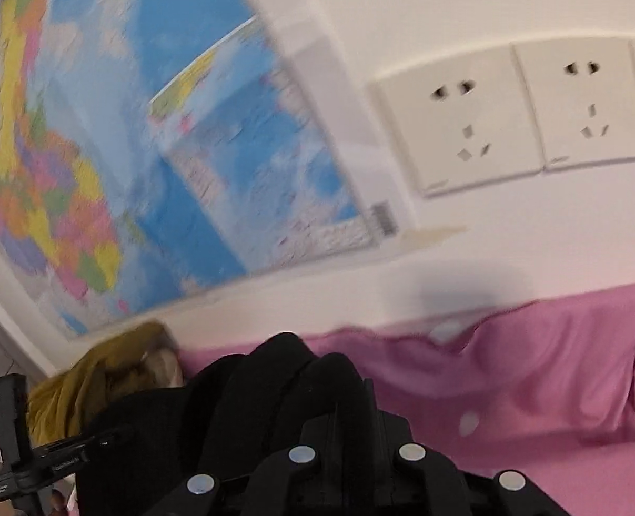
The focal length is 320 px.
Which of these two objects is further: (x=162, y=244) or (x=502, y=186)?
(x=162, y=244)

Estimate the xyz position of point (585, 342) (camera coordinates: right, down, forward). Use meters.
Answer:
(0.235, 0.065, 0.207)

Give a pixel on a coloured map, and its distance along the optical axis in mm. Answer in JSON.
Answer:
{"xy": [139, 158], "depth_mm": 265}

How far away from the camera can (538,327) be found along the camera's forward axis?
225mm

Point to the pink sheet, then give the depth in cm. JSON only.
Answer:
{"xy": [560, 384], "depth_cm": 22.6}

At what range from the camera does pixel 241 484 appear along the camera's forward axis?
0.067 metres

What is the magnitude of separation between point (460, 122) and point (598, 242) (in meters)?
0.144

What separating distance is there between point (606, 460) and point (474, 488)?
0.708 ft

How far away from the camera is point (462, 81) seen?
161 mm

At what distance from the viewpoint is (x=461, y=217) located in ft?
0.716

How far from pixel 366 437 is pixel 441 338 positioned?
0.692 ft

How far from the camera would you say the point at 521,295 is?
0.235 m

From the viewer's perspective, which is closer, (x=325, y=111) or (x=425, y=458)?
(x=425, y=458)

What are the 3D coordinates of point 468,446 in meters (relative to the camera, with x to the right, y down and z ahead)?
(0.153, 0.189, 0.263)

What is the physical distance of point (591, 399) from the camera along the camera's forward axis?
204 millimetres

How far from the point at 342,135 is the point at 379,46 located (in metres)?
0.068

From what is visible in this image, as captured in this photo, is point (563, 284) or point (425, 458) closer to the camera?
point (425, 458)

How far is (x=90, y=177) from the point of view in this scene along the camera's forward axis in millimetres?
295

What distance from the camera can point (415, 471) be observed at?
6.6 cm
